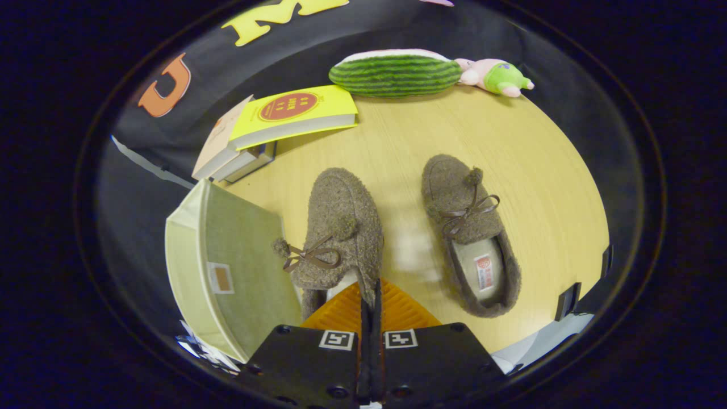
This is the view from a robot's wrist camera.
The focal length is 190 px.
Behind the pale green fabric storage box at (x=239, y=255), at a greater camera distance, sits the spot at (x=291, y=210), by 13.7 cm.
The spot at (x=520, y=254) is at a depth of 20.6 cm.
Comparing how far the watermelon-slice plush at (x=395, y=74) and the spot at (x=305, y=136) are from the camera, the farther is the spot at (x=305, y=136).
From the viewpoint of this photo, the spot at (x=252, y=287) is 17.9 cm away.
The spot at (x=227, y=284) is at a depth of 14.5 cm.
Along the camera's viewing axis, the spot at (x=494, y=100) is 29.6 cm out.
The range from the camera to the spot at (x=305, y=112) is 31.1 cm.
